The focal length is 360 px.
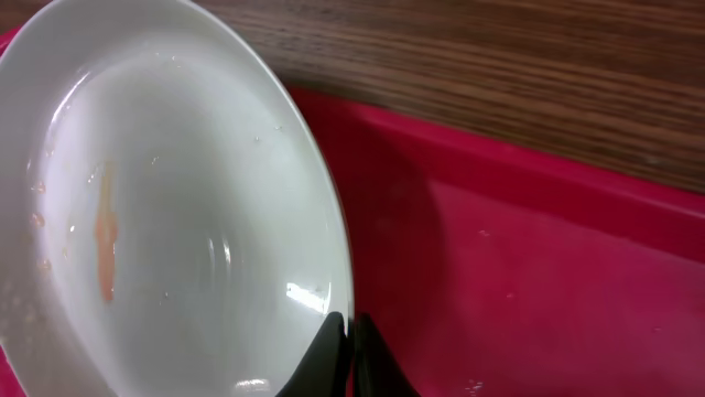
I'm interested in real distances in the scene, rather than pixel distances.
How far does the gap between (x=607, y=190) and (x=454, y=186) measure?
41 mm

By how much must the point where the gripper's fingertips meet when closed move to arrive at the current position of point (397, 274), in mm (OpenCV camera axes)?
(17, -8, 29)

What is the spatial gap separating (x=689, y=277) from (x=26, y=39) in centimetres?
21.6

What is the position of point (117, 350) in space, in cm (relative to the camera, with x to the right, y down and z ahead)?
(-9.4, 6.2, 14.4)

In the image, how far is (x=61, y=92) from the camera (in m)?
0.135

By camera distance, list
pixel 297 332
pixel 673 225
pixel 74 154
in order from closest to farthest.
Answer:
pixel 673 225, pixel 297 332, pixel 74 154

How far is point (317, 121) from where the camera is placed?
12.4cm

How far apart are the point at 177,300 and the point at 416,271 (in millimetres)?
91

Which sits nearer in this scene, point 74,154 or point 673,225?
point 673,225

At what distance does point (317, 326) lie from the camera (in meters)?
0.115

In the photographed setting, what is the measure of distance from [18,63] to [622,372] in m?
0.220

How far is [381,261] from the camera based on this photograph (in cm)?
12.6

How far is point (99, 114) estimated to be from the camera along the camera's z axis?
0.135 metres

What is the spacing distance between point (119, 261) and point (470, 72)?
0.497 ft

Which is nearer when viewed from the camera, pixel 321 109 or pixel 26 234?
pixel 321 109

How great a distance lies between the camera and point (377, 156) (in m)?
0.124

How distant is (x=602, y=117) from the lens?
106 millimetres

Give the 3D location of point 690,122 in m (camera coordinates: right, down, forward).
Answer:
(0.096, -0.021, 0.100)

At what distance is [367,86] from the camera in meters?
0.129

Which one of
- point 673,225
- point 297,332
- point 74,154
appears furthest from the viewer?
point 74,154

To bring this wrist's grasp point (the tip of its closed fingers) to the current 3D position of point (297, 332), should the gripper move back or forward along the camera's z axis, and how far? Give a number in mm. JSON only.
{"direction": "forward", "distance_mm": 24}

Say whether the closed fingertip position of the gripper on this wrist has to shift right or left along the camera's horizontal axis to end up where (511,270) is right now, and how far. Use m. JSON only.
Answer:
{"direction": "right", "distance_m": 0.051}

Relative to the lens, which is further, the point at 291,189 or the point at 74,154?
the point at 74,154

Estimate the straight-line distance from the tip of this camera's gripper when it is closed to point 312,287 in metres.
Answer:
0.024

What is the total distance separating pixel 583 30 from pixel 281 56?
10.3 centimetres

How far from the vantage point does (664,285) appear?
10.0 cm

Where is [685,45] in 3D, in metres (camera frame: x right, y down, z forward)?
(0.095, -0.043, 0.100)
